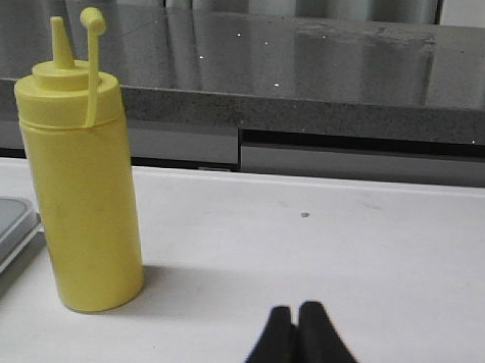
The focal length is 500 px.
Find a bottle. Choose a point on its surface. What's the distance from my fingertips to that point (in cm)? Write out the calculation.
Where the fingertips would meet: at (308, 343), depth ≈ 11.7 cm
Bottle: at (80, 187), depth ≈ 31.8 cm
Ahead = object depth − fingertip depth = 31.8 − 11.7 = 20.1 cm
Right of the fingertips ≈ -13.9 cm
Down from the fingertips ≈ -4.3 cm
Straight-line distance = √(ahead² + right² + down²) = √(20.1² + (-13.9)² + (-4.3)²) = 24.8 cm
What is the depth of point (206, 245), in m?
0.457
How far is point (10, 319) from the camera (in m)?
0.358
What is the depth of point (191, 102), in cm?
55.3
